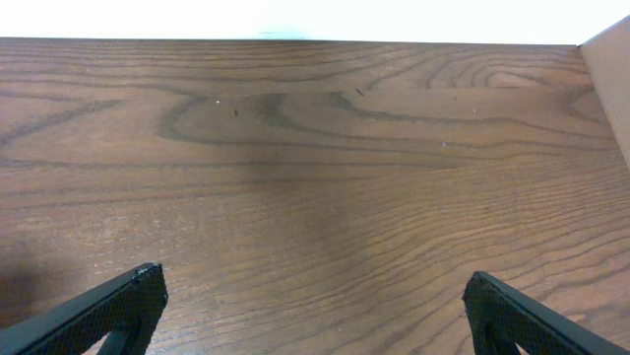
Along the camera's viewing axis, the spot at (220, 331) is 25.2 centimetres out.
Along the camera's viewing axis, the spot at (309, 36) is 34.3 centimetres out.
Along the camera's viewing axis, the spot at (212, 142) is 29.1 centimetres out.
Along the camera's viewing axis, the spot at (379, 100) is 34.7 centimetres out.
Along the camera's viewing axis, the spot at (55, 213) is 24.7 centimetres out.
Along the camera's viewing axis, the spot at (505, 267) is 33.0 centimetres out.
